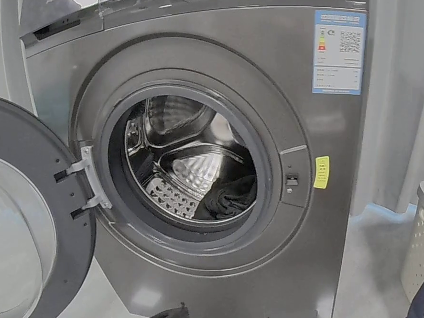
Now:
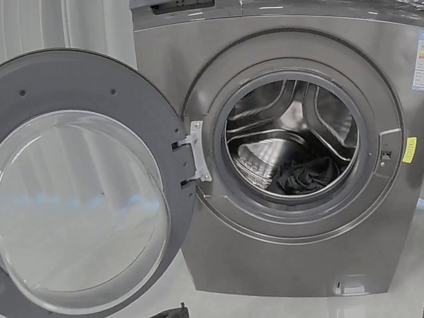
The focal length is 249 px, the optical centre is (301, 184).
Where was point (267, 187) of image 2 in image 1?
[195, 208]
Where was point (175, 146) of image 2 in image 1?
[60, 176]
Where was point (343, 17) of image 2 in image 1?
[209, 11]
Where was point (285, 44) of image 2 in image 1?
[152, 54]
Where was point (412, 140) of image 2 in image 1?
[323, 160]
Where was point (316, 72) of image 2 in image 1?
[190, 84]
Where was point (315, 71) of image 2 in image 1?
[188, 82]
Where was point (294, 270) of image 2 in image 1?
[216, 302]
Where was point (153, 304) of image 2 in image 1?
out of view
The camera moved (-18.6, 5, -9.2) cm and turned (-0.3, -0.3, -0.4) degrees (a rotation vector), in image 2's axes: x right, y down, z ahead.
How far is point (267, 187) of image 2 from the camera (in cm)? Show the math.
Match in image 1: (195, 208)
Lens distortion: too large to triangulate
Depth ≈ 73.9 cm
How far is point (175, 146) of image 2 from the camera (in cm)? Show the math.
Match in image 1: (60, 176)
Lens distortion: too large to triangulate
Depth ≈ 43.0 cm
